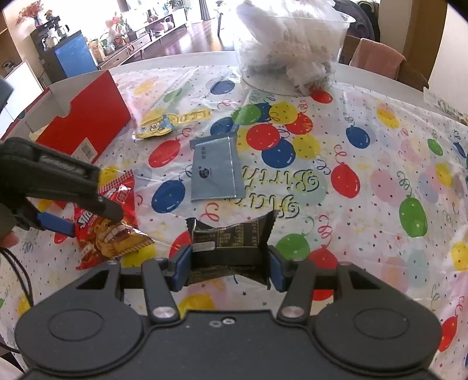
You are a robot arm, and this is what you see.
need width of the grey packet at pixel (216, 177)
54 millimeters, roughly.

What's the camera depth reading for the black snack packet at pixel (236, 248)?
Close to 128 millimeters.

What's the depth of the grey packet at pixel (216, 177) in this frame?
Around 240 millimeters.

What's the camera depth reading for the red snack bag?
Roughly 188 millimeters from the viewpoint.

